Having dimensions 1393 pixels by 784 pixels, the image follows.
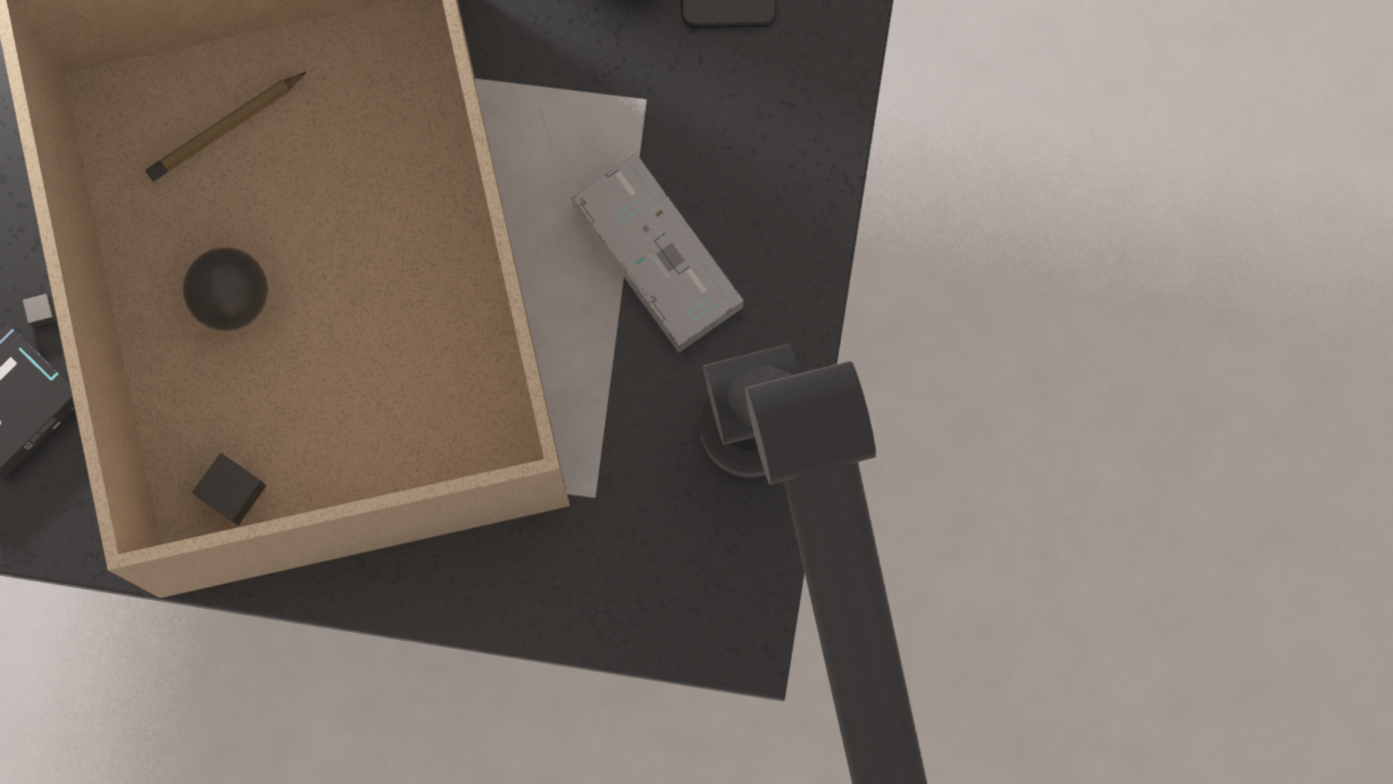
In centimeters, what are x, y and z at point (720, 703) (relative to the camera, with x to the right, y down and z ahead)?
(2.3, 29.5, 309.8)

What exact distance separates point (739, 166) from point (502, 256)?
29.3 cm

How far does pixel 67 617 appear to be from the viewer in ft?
10.185

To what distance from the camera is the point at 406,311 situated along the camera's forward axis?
7.766 feet

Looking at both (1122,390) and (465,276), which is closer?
(465,276)

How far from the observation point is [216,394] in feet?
7.733

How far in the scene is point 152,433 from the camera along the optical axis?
2.353m

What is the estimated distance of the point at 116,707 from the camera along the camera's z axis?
10.146ft

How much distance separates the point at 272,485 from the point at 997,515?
97.9 cm

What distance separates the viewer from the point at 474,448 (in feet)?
7.720

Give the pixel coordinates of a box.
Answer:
(657, 253)

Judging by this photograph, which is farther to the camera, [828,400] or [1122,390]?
[1122,390]

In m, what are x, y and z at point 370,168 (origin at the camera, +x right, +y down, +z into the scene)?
(-0.237, -0.163, 2.382)

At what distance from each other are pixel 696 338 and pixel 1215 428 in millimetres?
930

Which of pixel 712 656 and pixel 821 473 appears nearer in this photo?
pixel 821 473

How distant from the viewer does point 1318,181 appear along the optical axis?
125.03 inches

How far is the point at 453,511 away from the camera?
223.0 centimetres

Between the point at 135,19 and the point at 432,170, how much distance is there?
241 mm
